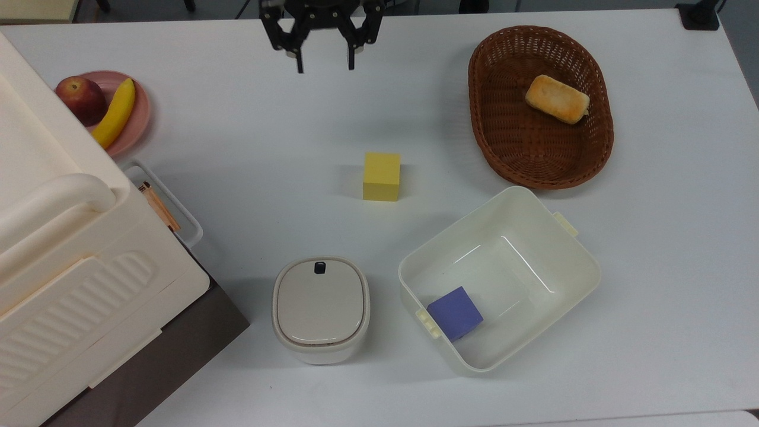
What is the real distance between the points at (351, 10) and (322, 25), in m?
0.038
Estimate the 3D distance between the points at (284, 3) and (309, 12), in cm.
2.9
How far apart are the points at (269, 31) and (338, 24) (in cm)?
7.8
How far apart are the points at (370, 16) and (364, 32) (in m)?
0.031
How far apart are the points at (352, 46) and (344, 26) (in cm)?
3.8
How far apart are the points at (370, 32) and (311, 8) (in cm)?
7.8
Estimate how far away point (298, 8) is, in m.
0.577
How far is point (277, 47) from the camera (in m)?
0.619
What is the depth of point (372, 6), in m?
0.590
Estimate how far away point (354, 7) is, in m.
0.586
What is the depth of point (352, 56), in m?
0.652
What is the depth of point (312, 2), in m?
0.542
